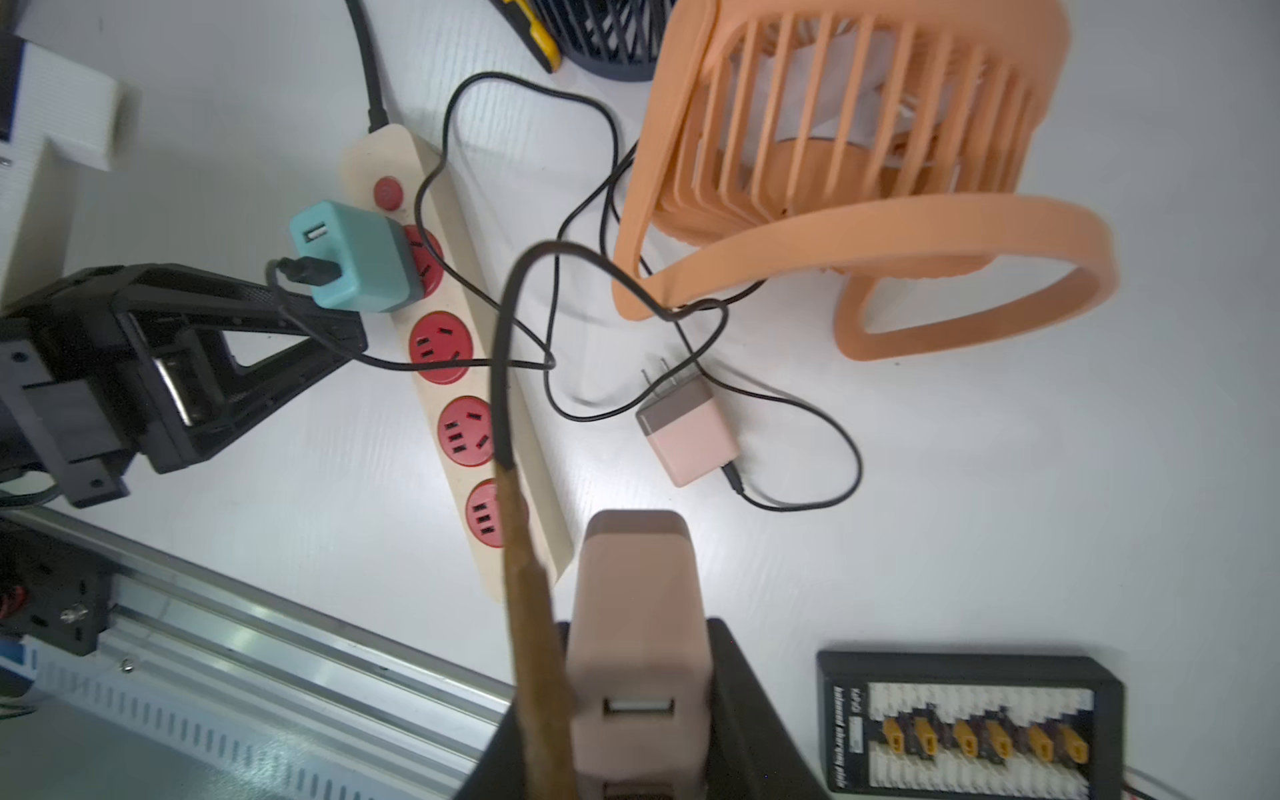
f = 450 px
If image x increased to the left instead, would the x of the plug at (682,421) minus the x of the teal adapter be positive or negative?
Negative
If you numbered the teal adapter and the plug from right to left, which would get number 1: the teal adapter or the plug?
The plug
